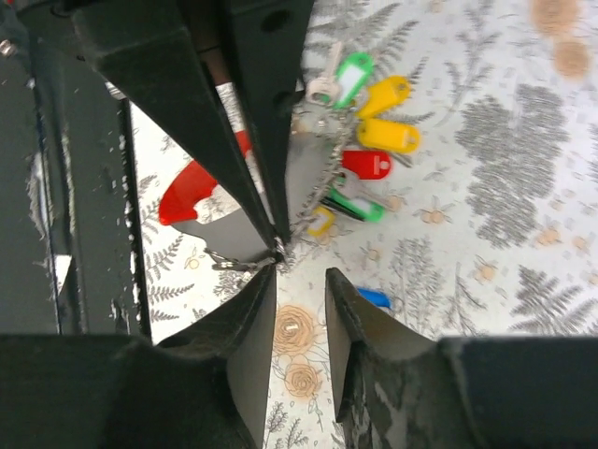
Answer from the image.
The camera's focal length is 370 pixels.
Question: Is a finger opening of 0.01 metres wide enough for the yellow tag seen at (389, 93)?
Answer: no

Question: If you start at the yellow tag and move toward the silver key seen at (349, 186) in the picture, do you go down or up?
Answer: down

